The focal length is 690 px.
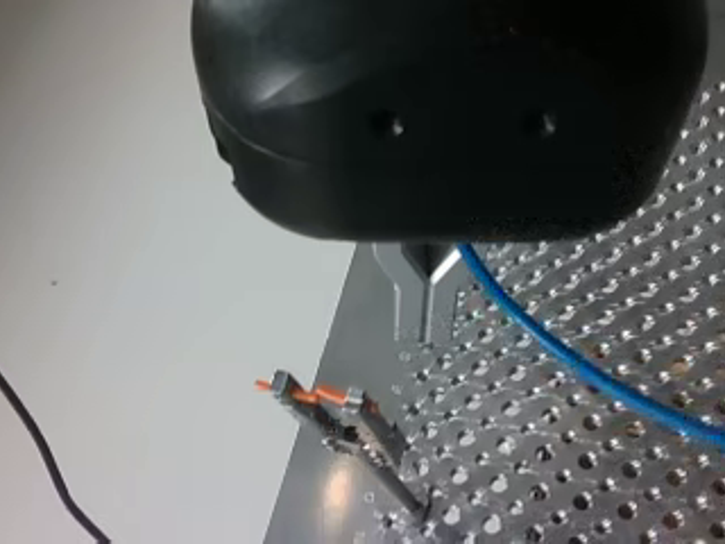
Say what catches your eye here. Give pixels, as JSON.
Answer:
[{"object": "clip", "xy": [329, 411]}]

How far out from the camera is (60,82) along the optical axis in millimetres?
1619

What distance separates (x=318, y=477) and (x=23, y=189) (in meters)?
1.351

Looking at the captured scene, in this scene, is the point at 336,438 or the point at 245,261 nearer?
the point at 336,438

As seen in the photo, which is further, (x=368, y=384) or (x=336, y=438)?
(x=368, y=384)

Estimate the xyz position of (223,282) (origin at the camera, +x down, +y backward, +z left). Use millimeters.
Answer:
(18, -1211, 244)

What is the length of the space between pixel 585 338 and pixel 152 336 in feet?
3.149

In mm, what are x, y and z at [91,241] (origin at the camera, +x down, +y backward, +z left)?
(-59, -1355, 526)

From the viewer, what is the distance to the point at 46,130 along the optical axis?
1.557 metres

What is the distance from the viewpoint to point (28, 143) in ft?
5.090

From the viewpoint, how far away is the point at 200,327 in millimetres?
1174

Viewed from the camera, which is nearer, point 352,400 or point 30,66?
point 352,400

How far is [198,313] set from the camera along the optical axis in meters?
1.190

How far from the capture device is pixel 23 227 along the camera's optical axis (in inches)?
56.31

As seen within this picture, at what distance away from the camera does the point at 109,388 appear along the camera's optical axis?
1.162 m

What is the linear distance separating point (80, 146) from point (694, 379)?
1.427 metres

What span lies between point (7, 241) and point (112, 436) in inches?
21.75

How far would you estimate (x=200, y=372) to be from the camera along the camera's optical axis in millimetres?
1126
